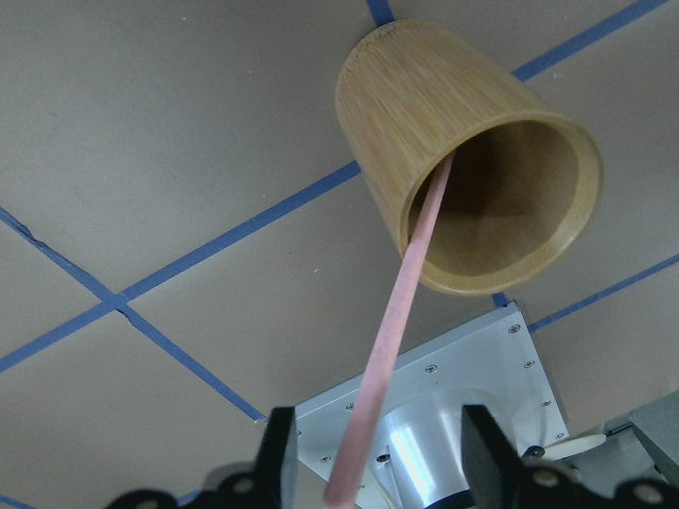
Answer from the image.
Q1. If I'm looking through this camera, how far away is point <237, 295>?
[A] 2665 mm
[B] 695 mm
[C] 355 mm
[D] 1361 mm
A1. [C] 355 mm

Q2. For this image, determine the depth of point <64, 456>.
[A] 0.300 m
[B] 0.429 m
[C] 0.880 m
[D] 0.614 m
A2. [B] 0.429 m

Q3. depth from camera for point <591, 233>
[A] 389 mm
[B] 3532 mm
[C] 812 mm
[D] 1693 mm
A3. [A] 389 mm

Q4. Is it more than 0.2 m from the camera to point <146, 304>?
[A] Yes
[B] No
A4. [A] Yes

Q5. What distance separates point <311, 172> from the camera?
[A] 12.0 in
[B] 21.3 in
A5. [A] 12.0 in

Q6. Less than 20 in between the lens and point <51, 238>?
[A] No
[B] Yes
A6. [B] Yes

